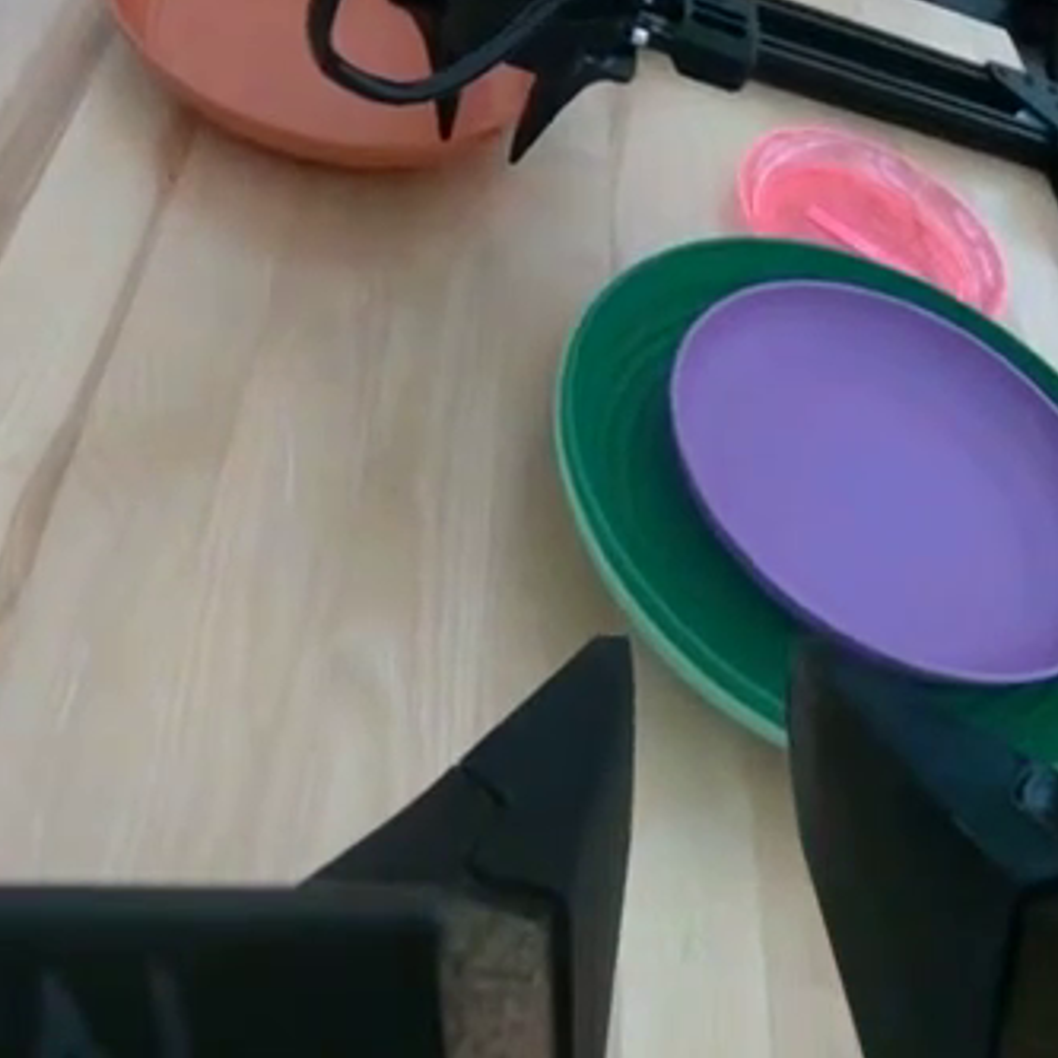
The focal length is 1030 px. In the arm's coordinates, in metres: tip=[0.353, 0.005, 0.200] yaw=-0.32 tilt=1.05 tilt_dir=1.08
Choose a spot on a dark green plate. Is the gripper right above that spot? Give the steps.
Dark green plate: at (710, 621)
Where the gripper would land: (405, 1048)
Gap right in the picture ≈ 0.075 m
Gap up in the picture ≈ 0.118 m
Picture right, in the arm's axes = (cos(yaw), sin(yaw)) = (cos(-0.32), sin(-0.32)) = (0.949, -0.315)
Picture up, in the arm's axes = (-sin(yaw), cos(yaw)) = (0.315, 0.949)
Move = gap right × picture right + gap up × picture up = 0.075 × (0.949, -0.315) + 0.118 × (0.315, 0.949) = (0.108, 0.088) m
Goal = tip + move = (0.353, 0.005) + (0.108, 0.088) = (0.461, 0.093) m
Distance to move = √(0.108² + 0.088²) = 0.139 m
Lined up (within 0.02 m)? 0.139 ≥ 0.02, so no
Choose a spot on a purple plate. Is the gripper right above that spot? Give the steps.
Purple plate: at (894, 474)
Where the gripper would land: (405, 1048)
Gap right in the picture ≈ 0.168 m
Gap up in the picture ≈ 0.214 m
Picture right, in the arm's axes = (cos(yaw), sin(yaw)) = (cos(-0.32), sin(-0.32)) = (0.949, -0.315)
Picture up, in the arm's axes = (-sin(yaw), cos(yaw)) = (0.315, 0.949)
Move = gap right × picture right + gap up × picture up = 0.168 × (0.949, -0.315) + 0.214 × (0.315, 0.949) = (0.227, 0.150) m
Goal = tip + move = (0.353, 0.005) + (0.227, 0.150) = (0.580, 0.155) m
Distance to move = √(0.227² + 0.150²) = 0.272 m
Lined up (within 0.02 m)? 0.272 ≥ 0.02, so no
